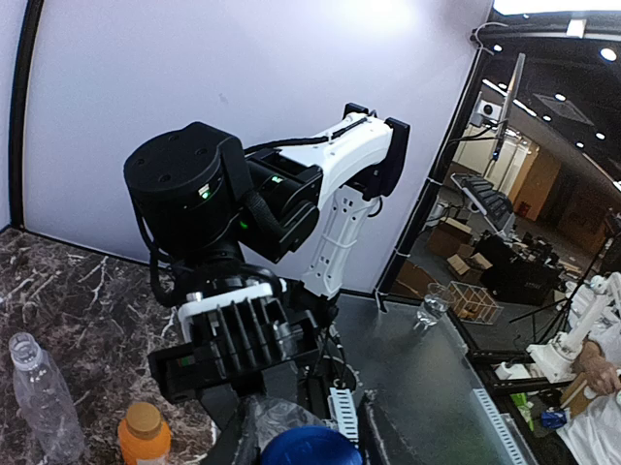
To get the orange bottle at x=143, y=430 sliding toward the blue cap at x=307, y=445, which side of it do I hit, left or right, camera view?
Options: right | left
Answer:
left
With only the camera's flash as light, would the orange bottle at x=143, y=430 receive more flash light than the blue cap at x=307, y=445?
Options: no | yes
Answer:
no
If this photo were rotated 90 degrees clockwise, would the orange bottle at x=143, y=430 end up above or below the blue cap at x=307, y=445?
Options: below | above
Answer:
above
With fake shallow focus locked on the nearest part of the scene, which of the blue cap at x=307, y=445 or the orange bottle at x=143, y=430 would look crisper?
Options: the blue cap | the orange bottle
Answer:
the blue cap
